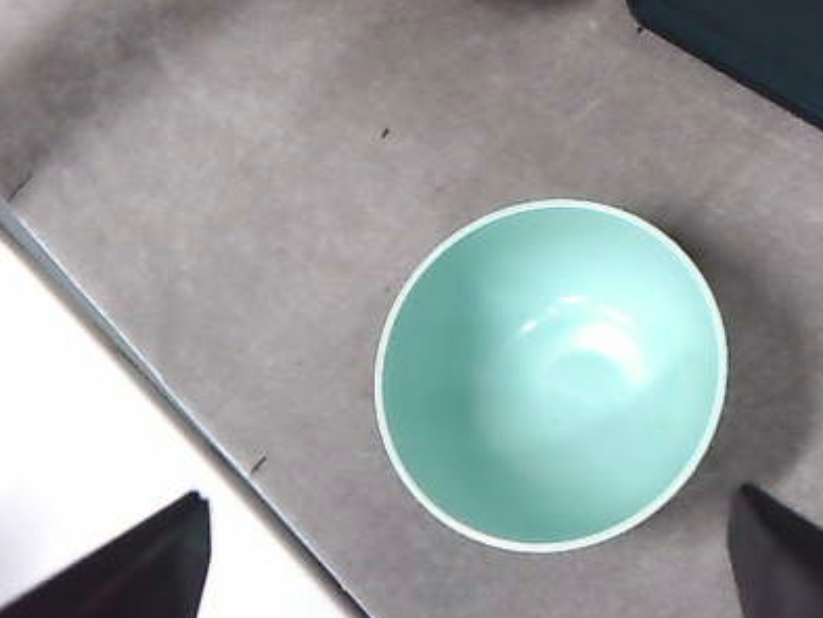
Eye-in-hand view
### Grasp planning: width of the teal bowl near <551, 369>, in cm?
Roughly 11.9 cm.

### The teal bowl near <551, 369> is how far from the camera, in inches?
Roughly 14.4 in.

